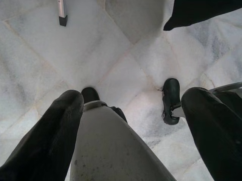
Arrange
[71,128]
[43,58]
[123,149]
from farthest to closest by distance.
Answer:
[43,58], [123,149], [71,128]

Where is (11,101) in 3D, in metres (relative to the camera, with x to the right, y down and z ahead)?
(-0.399, 0.040, 0.551)

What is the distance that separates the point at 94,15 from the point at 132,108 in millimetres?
383

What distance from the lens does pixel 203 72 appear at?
0.64 meters

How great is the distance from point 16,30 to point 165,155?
76.0 centimetres

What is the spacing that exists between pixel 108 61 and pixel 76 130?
1.654 feet

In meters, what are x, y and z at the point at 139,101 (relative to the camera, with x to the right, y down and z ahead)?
(0.076, 0.045, 0.618)

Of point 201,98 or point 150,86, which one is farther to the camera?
point 150,86

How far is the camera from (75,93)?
0.319 feet

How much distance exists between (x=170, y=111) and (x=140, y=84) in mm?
156

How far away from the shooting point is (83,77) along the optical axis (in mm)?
573

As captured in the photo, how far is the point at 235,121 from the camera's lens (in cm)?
6.4

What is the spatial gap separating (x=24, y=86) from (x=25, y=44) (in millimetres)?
150

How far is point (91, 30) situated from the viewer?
0.56 m

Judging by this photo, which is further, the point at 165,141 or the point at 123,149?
the point at 165,141

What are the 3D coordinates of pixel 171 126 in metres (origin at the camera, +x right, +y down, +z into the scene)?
(0.219, 0.156, 0.652)

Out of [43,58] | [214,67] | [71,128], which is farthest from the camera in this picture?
[214,67]

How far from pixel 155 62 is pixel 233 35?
359 mm

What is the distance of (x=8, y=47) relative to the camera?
0.52 m

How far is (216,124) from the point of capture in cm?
6.8

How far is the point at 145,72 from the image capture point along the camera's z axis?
0.61 metres

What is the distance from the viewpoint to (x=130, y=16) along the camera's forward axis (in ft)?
1.87
